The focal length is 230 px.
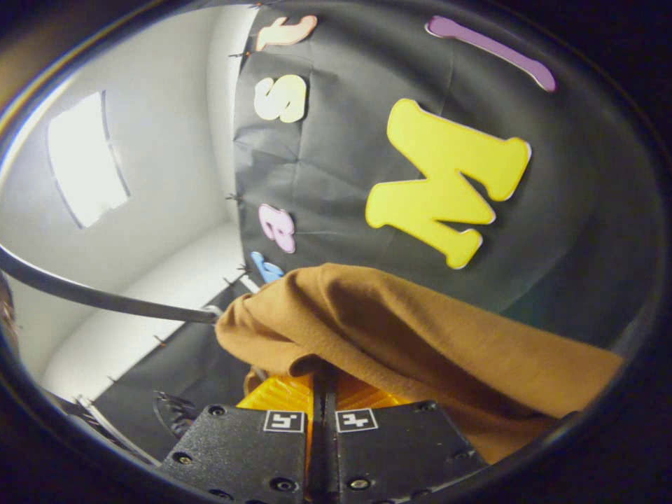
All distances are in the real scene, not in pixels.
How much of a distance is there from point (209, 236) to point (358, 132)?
224.8 centimetres

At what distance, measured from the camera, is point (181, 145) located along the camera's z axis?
1.49 m

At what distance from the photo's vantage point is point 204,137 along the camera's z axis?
163.9 centimetres

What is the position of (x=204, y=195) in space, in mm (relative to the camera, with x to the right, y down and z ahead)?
(-1378, -688, 2013)

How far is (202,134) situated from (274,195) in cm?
165.4

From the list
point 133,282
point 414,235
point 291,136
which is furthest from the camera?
point 133,282

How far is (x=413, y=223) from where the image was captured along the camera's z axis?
1.632 ft

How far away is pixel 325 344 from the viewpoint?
4.15 inches

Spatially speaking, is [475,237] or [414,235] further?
[414,235]

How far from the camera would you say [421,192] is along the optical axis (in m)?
0.45

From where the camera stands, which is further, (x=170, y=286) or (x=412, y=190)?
(x=170, y=286)

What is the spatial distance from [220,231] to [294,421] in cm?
259.1

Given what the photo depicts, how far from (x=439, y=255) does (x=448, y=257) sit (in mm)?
23

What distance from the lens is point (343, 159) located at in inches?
21.81

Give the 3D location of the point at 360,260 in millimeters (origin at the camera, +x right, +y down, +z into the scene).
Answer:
(75, 27, 672)

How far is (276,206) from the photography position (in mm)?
855

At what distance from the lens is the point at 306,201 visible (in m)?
0.73

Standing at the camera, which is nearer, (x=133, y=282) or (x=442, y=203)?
(x=442, y=203)

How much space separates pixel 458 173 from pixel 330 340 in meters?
0.43

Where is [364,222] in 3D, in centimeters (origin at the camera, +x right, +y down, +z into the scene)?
(7.7, -8.9, 60.1)

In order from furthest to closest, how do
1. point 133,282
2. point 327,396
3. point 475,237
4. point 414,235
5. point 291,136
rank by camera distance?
point 133,282
point 291,136
point 414,235
point 475,237
point 327,396

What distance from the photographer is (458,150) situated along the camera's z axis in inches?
13.72

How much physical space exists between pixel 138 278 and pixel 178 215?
0.89 m
